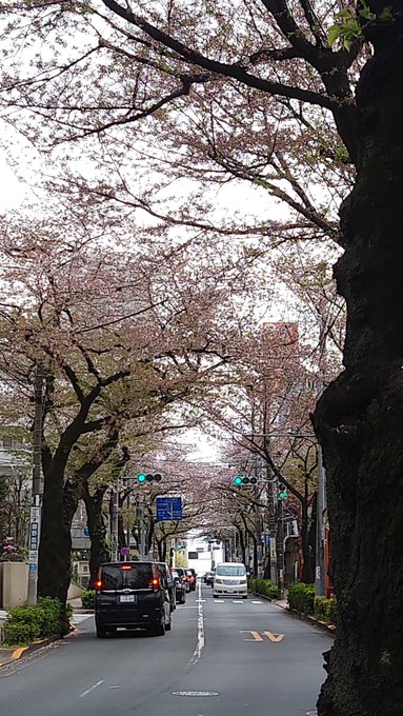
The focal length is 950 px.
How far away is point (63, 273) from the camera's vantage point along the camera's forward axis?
19.7 meters

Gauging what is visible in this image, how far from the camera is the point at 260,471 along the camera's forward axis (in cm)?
5900

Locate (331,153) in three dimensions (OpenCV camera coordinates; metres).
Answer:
(1.65, -2.59, 11.99)

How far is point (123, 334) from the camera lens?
72.5 ft

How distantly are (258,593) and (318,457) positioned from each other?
26.9m

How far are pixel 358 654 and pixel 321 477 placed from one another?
22197mm

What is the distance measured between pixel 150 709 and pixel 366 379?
6.52m

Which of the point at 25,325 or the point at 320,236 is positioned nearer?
the point at 320,236

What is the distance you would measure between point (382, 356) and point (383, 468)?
1061 mm

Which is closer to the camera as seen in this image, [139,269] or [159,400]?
[139,269]

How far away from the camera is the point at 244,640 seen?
68.9 ft

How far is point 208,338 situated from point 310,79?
10325 mm

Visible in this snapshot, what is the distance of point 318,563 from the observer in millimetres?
26281

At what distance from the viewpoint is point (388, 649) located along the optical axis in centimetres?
471

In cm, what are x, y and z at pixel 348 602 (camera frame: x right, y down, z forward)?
(79, 132, 510)

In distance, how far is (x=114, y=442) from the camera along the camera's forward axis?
2497 centimetres

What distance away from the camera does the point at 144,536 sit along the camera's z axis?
6481 centimetres

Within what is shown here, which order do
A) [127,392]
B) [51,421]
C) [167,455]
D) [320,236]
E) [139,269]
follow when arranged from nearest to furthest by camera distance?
[320,236], [139,269], [127,392], [51,421], [167,455]

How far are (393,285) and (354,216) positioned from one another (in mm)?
556

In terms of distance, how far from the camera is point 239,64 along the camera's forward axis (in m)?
9.11

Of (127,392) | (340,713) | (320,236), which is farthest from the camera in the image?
(127,392)

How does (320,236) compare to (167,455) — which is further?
(167,455)

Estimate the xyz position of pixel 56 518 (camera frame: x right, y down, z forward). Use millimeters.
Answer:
(-3373, 3728, 22016)
